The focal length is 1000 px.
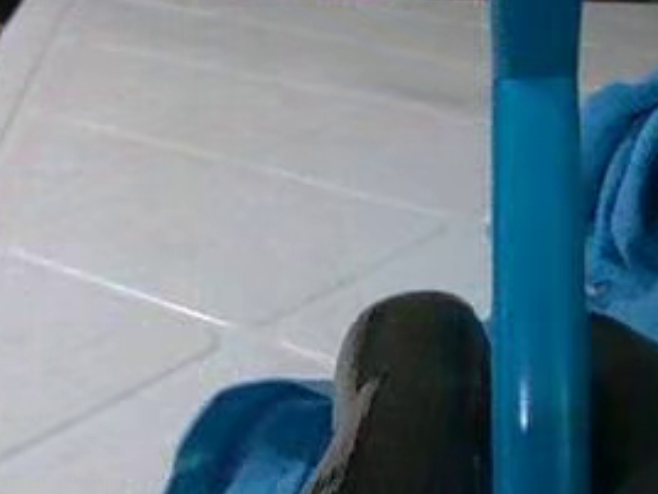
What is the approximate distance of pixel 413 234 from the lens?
388 mm

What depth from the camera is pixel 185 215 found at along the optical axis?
0.403 metres

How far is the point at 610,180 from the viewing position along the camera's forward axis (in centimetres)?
31.2

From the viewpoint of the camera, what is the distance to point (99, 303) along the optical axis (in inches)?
13.16

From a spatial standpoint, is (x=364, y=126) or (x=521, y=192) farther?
(x=364, y=126)

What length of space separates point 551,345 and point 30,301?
292 millimetres

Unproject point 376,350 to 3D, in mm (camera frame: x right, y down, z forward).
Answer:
(4, 9, 83)

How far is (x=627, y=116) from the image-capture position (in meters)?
0.315

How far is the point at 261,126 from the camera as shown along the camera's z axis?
0.504m

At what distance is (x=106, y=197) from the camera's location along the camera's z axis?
41.8 centimetres

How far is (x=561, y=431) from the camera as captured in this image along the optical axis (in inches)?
2.52

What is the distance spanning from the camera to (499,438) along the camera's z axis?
65 millimetres

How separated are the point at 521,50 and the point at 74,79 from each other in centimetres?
52.8

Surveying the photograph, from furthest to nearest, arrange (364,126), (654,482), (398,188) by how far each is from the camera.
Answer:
(364,126)
(398,188)
(654,482)

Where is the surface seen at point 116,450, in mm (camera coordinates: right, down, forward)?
(-54, 53, 262)

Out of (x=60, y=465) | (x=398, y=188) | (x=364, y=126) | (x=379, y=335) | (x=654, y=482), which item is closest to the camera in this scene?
(x=654, y=482)

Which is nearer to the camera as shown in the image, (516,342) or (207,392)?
(516,342)

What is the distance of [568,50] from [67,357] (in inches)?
10.01

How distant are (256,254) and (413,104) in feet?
0.673

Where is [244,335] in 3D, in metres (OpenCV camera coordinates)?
(-0.026, 0.028, 0.316)

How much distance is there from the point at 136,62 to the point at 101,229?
24.3cm

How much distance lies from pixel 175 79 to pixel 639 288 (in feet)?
1.189

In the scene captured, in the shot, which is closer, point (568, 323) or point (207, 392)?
point (568, 323)
